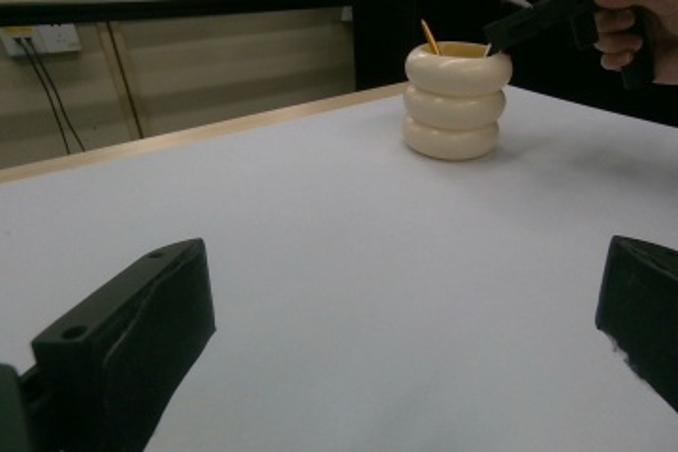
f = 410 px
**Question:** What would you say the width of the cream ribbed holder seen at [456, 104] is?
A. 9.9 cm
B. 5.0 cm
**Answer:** A.

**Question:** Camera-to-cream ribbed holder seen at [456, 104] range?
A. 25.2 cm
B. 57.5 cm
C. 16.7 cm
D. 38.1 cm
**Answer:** D.

